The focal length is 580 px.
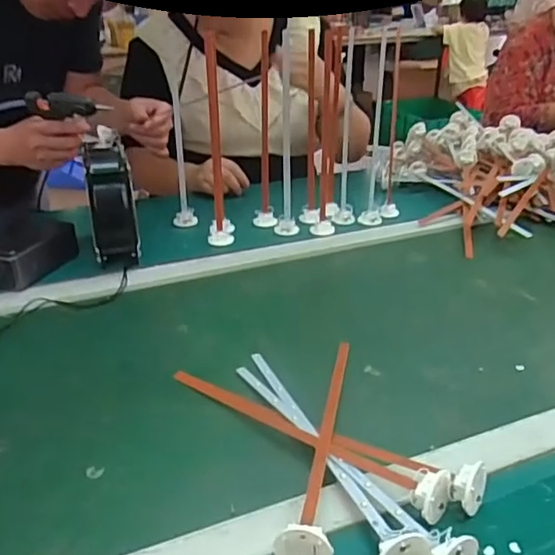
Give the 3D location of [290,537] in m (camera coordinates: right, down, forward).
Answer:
(0.008, 0.170, 0.378)

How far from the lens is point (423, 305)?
2.349 feet

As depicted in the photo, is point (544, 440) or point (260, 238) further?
point (260, 238)

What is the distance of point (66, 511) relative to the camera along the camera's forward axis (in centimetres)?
45.2

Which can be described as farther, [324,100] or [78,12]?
[324,100]

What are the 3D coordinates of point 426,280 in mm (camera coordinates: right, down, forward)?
(199, 4, 772)

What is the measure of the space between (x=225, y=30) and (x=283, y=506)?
3.315 ft

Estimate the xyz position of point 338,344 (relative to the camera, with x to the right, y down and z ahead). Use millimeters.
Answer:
(68, 74, 642)

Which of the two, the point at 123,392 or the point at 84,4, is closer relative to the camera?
the point at 123,392

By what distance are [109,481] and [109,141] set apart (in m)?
0.681

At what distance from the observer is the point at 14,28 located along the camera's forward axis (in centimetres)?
105.1

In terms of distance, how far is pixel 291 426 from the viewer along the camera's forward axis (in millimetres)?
519

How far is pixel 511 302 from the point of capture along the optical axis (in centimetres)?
74.0

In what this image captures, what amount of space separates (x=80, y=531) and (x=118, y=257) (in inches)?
16.84

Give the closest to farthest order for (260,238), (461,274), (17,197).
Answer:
(461,274) → (260,238) → (17,197)

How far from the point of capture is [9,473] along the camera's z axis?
479mm

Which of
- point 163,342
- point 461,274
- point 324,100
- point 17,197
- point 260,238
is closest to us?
point 163,342

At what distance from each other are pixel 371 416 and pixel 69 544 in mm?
278

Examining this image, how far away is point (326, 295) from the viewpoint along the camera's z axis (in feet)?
2.373

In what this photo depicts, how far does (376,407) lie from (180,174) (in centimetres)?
53.0

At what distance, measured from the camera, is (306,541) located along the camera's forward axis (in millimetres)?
378

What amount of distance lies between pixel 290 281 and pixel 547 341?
0.313 m

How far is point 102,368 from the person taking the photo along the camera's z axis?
608 mm
